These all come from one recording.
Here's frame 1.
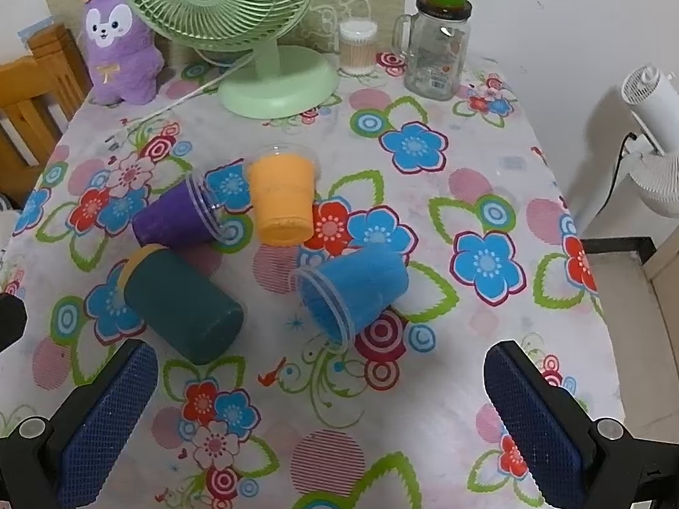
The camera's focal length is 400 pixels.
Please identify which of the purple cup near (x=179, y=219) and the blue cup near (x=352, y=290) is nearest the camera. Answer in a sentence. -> Measured from the camera, the closer of the purple cup near (x=179, y=219) and the blue cup near (x=352, y=290) is the blue cup.
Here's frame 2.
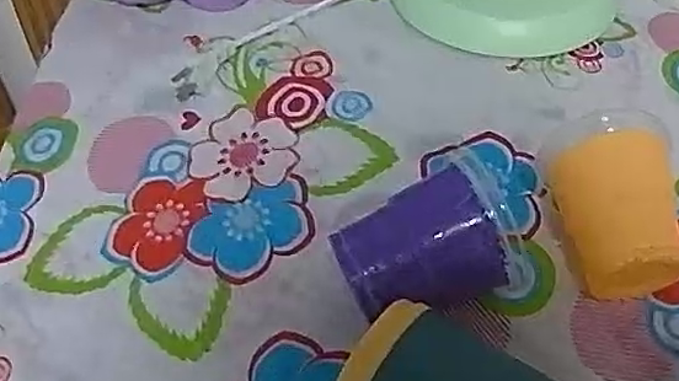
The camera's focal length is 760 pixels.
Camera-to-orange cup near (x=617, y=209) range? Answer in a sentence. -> From where the picture was taken, the orange cup near (x=617, y=209) is about 36.9 centimetres away.
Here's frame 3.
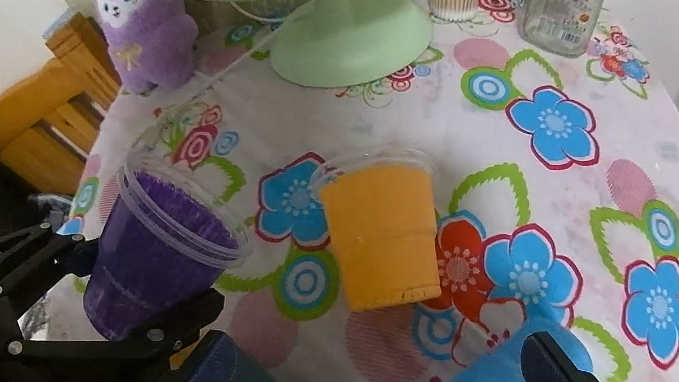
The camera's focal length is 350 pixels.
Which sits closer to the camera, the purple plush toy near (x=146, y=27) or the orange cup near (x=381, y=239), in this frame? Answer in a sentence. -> Of the two, the purple plush toy near (x=146, y=27) and the orange cup near (x=381, y=239), the one nearest the camera is the orange cup.
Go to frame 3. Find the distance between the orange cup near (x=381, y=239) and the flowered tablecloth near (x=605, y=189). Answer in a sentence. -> The segment joining the orange cup near (x=381, y=239) and the flowered tablecloth near (x=605, y=189) has a length of 19.2 centimetres.
